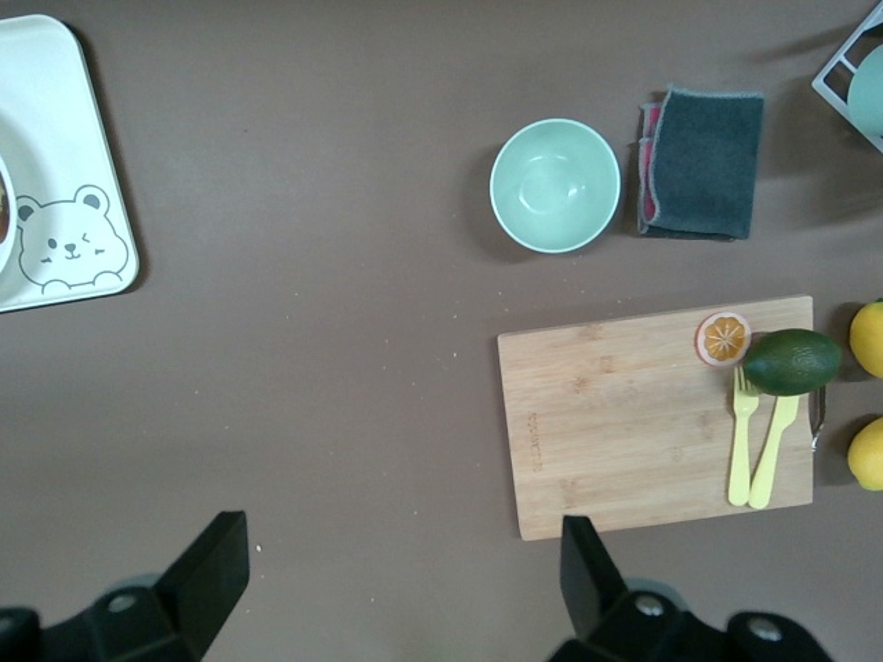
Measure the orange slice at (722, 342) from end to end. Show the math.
Physical size ≈ 5.7 cm
Edge pixels: (722, 312), (722, 366)
Size in the image = 366 - 312 = 54 px
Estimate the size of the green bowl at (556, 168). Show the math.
Physical size ≈ 11.9 cm
Edge pixels: (508, 233), (602, 138)
Size in the image = √((602 - 508)² + (233 - 138)²) = 134 px
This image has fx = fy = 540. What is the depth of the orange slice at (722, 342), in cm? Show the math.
Distance from the camera = focal length · physical size / size in the image = 540 · 5.7 / 54 = 57.0 cm
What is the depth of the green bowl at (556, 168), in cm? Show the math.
Distance from the camera = focal length · physical size / size in the image = 540 · 11.9 / 134 = 48.0 cm
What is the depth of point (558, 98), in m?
0.52
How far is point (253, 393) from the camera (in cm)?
58.1
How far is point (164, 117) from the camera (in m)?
0.53
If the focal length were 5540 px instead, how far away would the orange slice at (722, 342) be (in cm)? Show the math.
Distance from the camera = focal length · physical size / size in the image = 5540 · 5.7 / 54 = 584.8 cm
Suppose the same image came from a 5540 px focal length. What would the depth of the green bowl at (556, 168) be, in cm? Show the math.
Distance from the camera = focal length · physical size / size in the image = 5540 · 11.9 / 134 = 492.0 cm
